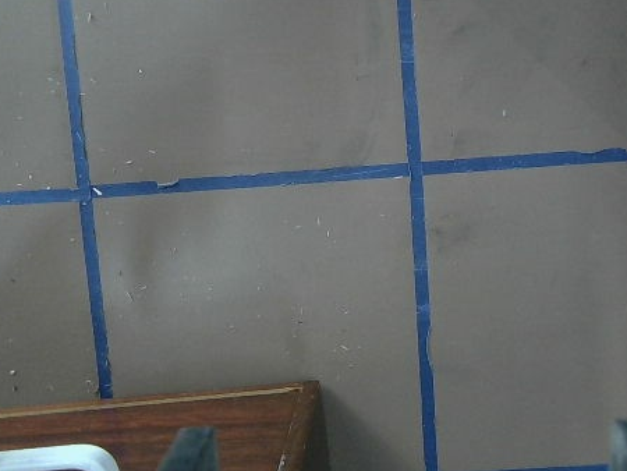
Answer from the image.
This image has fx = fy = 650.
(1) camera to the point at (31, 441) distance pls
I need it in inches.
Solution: Around 18.6 inches.
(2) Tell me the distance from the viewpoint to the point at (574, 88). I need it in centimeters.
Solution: Its depth is about 44.3 centimeters.
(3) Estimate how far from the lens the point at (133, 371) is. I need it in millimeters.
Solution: About 507 millimeters.
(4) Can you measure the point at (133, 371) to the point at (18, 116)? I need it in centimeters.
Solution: They're about 20.7 centimeters apart.
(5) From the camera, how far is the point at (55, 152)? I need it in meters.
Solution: About 0.486 meters.
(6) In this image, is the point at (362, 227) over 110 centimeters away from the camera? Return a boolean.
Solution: False
